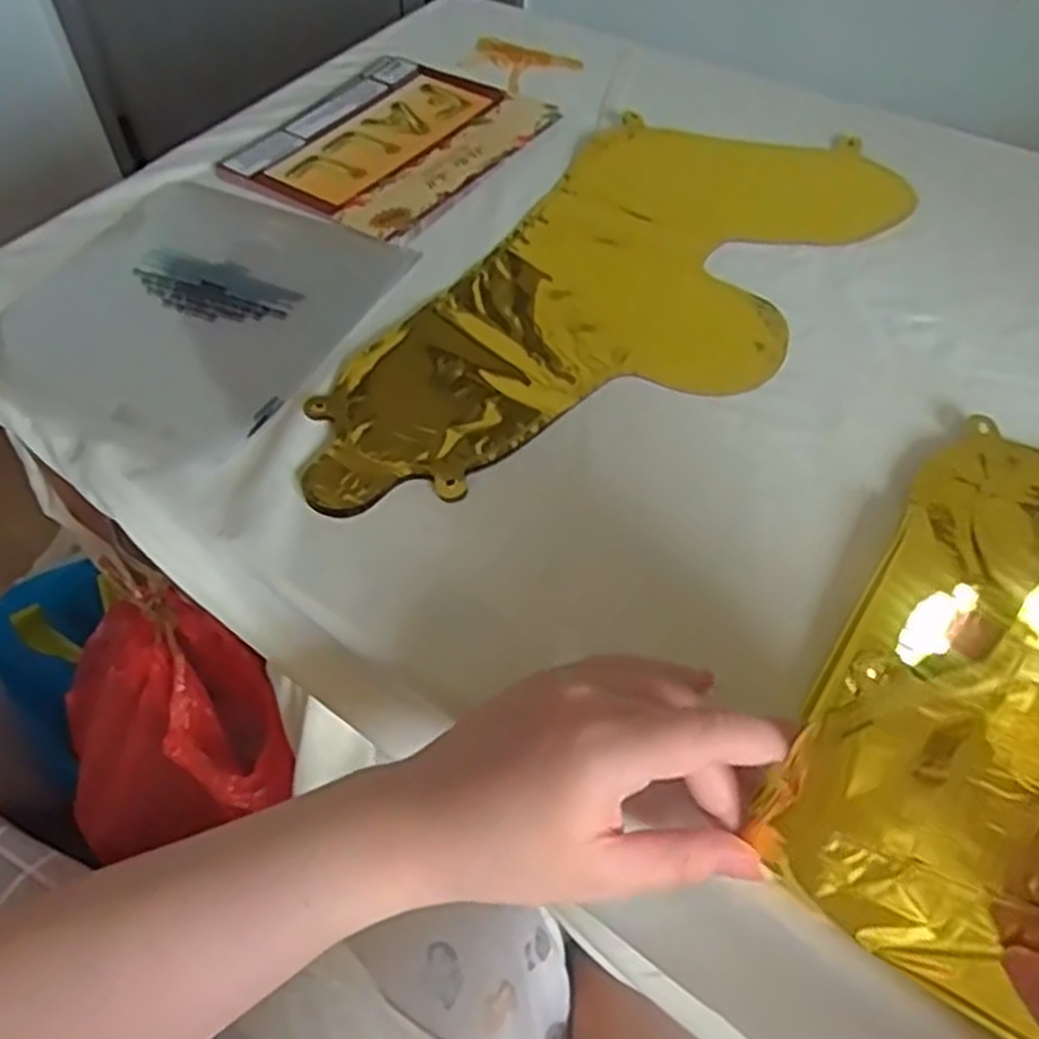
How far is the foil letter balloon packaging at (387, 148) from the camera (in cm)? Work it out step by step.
Edge pixels: (218, 169), (559, 115)
True span ≈ 24.9 cm
Span in pixels = √((559 - 218)² + (169 - 115)²) = 345 px
Focal length ≈ 900 px
Depth = focal length · true span / span in pixels = 900 · 24.9 / 345 = 65.0 cm
